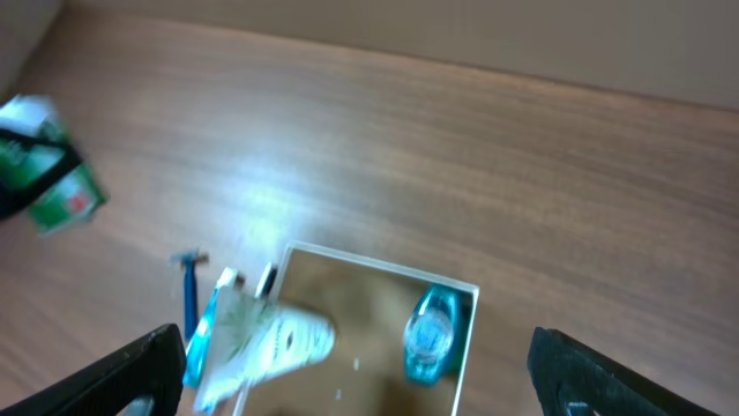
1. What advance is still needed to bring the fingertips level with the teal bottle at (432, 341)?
11.4 centimetres.
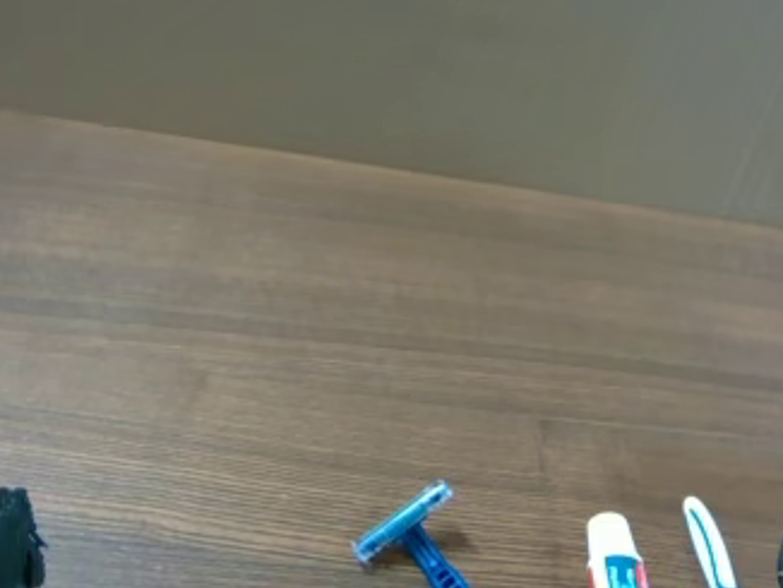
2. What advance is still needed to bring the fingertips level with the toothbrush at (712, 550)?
15.7 centimetres.
